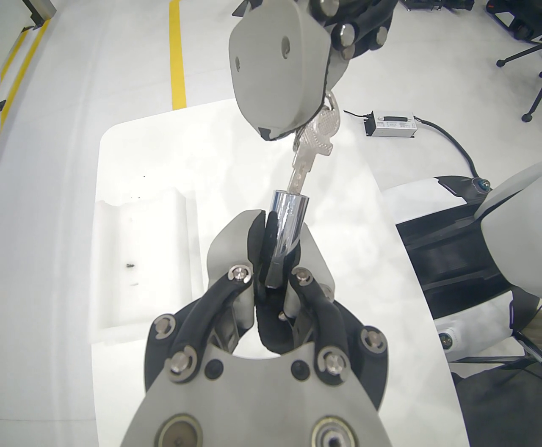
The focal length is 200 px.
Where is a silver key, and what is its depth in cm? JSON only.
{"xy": [314, 139], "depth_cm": 10.0}
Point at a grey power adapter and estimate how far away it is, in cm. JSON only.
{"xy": [391, 123], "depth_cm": 113.5}
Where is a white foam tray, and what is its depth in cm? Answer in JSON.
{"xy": [139, 262], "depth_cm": 37.3}
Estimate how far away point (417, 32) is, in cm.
148.7
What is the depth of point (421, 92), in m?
1.282
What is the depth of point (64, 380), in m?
0.843
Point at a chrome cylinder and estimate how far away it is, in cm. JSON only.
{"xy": [288, 225], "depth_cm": 10.4}
